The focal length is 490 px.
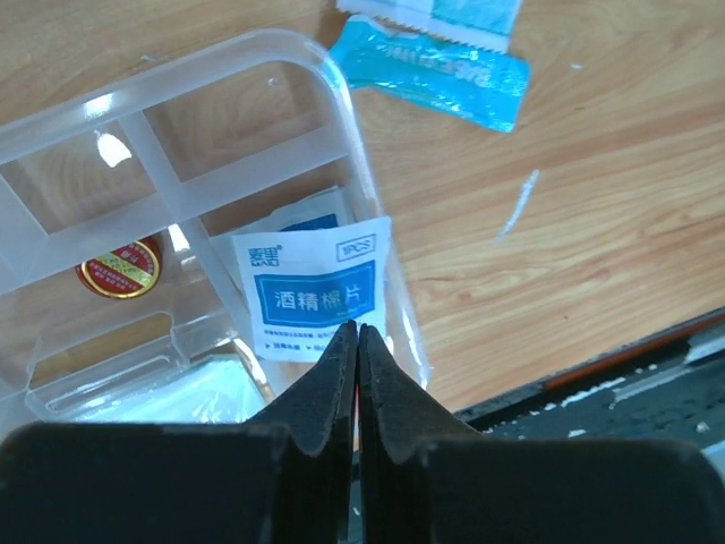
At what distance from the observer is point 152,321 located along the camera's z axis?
0.177m

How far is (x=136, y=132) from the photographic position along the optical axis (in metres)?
0.147

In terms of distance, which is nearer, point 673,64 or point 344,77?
point 344,77

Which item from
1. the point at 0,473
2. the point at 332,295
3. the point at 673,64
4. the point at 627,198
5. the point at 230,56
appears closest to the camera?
the point at 0,473

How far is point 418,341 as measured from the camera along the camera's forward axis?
219 mm

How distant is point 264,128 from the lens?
158mm

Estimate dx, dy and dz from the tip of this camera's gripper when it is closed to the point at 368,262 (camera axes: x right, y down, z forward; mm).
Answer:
(4, -22, 7)

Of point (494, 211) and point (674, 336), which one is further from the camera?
point (674, 336)

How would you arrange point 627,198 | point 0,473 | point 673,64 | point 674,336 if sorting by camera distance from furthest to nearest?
1. point 674,336
2. point 627,198
3. point 673,64
4. point 0,473

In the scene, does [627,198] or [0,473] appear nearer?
[0,473]

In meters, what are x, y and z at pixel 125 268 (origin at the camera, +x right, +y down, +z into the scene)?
(-0.078, -0.001, 0.160)

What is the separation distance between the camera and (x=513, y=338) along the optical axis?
244mm

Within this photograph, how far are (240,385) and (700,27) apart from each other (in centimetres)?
22.6

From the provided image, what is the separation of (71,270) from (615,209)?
22.0cm

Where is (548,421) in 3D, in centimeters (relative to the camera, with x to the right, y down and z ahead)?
(11.1, 8.9, 29.1)

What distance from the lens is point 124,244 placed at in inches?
6.01

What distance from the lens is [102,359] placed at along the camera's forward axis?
0.585ft

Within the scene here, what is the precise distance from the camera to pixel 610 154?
0.204 metres

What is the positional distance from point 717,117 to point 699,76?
0.082 ft

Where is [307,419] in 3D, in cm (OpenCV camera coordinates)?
(-0.9, 2.4, 7.8)

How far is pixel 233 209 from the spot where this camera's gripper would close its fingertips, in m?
0.061

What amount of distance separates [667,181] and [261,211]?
182mm

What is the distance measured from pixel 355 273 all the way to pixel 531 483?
12.6 centimetres

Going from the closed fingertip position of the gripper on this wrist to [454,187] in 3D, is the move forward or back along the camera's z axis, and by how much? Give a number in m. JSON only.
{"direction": "forward", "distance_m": 0.041}

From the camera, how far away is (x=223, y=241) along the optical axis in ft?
0.548

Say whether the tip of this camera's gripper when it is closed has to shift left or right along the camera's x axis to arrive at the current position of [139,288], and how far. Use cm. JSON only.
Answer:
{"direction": "left", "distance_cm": 7.4}

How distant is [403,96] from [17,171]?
120 mm
